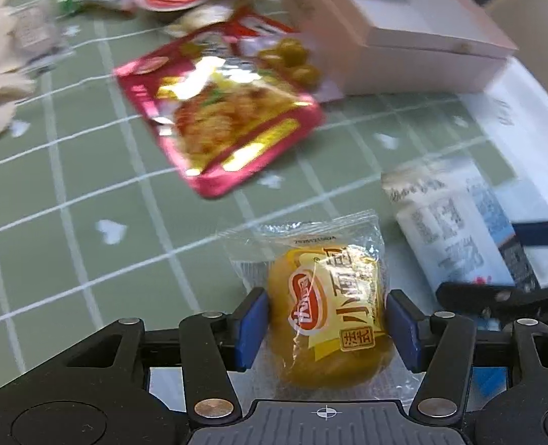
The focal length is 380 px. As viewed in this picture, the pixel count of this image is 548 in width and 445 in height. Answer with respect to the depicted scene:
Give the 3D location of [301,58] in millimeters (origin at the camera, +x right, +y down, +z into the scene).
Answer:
(19, -127, 275)

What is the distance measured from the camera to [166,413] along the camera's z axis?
6.0 cm

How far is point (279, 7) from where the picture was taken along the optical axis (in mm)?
328

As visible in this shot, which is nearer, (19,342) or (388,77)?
(19,342)

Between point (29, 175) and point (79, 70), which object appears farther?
point (79, 70)

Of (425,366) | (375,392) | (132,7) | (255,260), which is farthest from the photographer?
(132,7)

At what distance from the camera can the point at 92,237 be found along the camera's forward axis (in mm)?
190

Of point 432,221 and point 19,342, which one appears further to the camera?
point 432,221

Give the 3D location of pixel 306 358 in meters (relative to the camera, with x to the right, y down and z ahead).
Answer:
(0.011, 0.049, 0.131)

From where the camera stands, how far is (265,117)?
234 mm

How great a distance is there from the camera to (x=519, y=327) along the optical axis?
8.0 cm

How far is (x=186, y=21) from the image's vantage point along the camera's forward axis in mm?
263

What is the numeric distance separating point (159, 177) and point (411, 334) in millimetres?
167

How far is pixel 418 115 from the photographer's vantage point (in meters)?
0.30

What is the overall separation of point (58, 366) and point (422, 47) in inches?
11.82

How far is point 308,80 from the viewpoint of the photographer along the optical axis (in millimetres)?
269

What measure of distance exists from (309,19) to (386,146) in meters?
0.13

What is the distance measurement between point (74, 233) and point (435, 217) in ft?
0.67

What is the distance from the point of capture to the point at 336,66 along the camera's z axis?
0.904ft

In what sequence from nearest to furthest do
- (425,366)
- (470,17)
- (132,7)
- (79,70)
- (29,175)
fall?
(425,366) < (29,175) < (79,70) < (132,7) < (470,17)

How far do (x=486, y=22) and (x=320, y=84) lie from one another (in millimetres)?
226

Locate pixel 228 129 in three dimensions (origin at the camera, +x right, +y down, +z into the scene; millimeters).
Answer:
(-29, -57, 229)

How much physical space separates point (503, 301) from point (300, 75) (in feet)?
0.68
